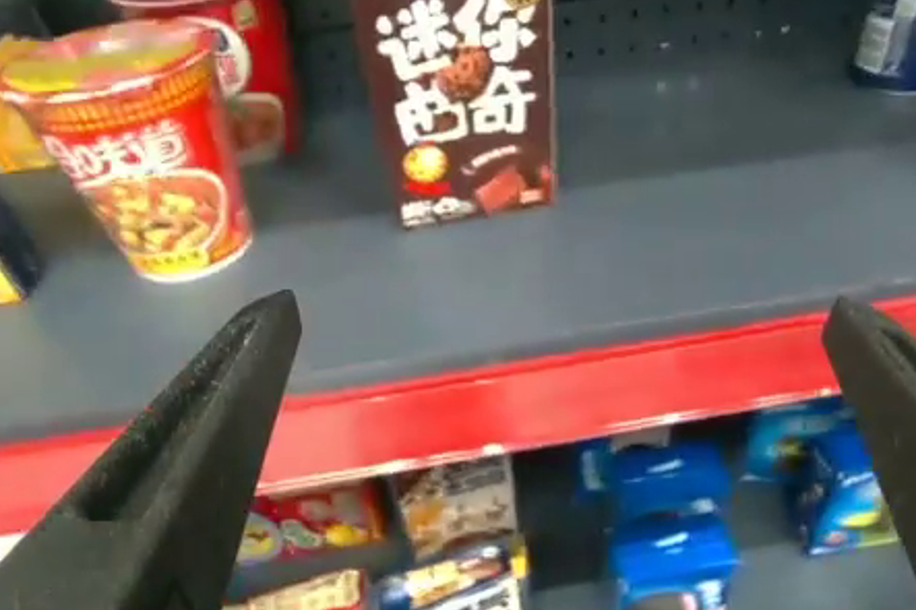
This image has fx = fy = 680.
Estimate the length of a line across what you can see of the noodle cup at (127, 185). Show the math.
True span ≈ 11.4 cm
Opposite edges: (97, 30), (146, 277)
Span in pixels = √((146 − 97)² + (277 − 30)²) = 252 px
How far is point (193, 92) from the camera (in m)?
0.294
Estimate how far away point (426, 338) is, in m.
0.303
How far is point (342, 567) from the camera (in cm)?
64.6
